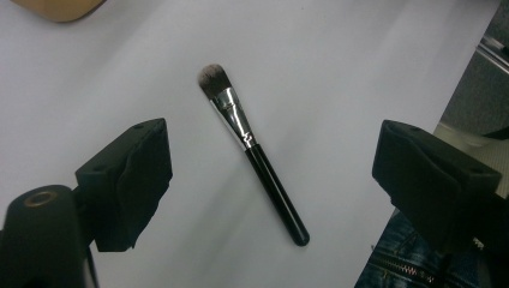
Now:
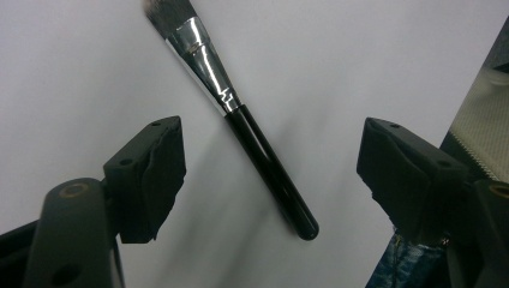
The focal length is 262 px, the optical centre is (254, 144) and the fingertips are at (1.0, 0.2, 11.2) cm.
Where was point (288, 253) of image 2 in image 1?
[283, 258]
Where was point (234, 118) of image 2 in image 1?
[251, 152]
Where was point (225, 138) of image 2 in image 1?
[243, 166]
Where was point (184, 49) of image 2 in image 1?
[221, 107]
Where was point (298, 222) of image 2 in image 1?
[293, 231]
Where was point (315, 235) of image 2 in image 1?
[306, 242]
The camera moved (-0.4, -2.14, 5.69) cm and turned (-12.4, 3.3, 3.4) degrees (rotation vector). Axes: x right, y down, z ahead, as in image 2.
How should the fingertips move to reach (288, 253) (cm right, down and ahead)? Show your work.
In image 1: (283, 258)
Lens distortion: small
Corrected for the turn = (283, 258) rotated by (12.4, -3.3, -3.4) degrees = (271, 194)
Parallax in y = 194 - 253 = -59 px
Pixels from centre = 194 - 144 = 50 px
Depth = (focal length · move down - pixels from centre · move ahead) / parallax = (262 · (-2.14) - 50 · 5.69) / (-59) = (-560.68 - 284.5) / (-59) = -845.18 / (-59) = 14.3 cm
Right of the camera = (x - centre x) · depth / focal length = (288 - 254) · 14.3 / 262 = 1.9 cm
Down from the camera = (y - centre y) · depth / focal length = (253 - 144) · 14.3 / 262 = 5.9 cm
Offset = (right, down, depth) - fingertips = (1.9, 5.9, 14.3) - (1.0, 0.2, 11.2) = (0.9, 5.7, 3.1) cm
Would closing now pinch that exact spot? no
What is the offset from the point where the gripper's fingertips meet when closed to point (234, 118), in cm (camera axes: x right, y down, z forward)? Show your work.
In image 1: (251, 152)
Lens distortion: small
Corrected for the turn = (251, 152) rotated by (12.4, -3.3, -3.4) degrees = (234, 95)
Parallax in y = 95 - 118 = -23 px
Pixels from centre = 95 - 144 = -49 px
Depth = (focal length · move down - pixels from centre · move ahead) / parallax = (262 · (-2.14) - (-49) · 5.69) / (-23) = (-560.68 - (-278.81)) / (-23) = -281.87 / (-23) = 12.3 cm
Right of the camera = (x - centre x) · depth / focal length = (234 - 254) · 12.3 / 262 = -0.9 cm
Down from the camera = (y - centre y) · depth / focal length = (118 - 144) · 12.3 / 262 = -1.2 cm
Offset = (right, down, depth) - fingertips = (-0.9, -1.2, 12.3) - (1.0, 0.2, 11.2) = (-1.9, -1.4, 1.1) cm
Would closing now pinch that exact spot? no
